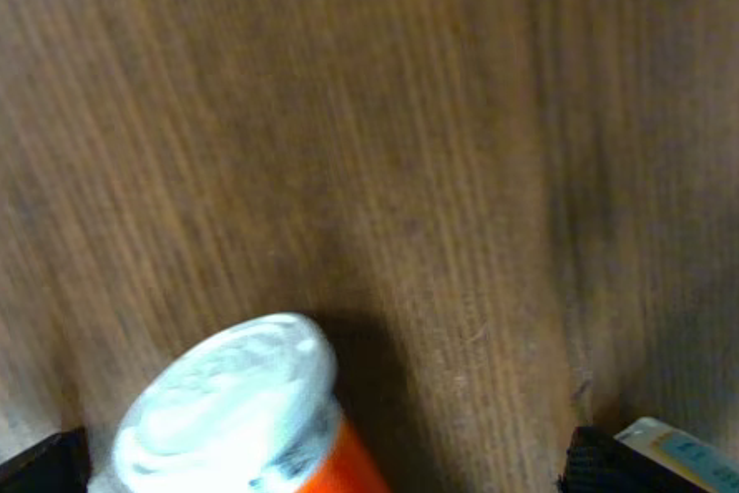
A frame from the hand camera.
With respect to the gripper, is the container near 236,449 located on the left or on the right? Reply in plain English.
To reach the container near 236,449, the hand has to go left.
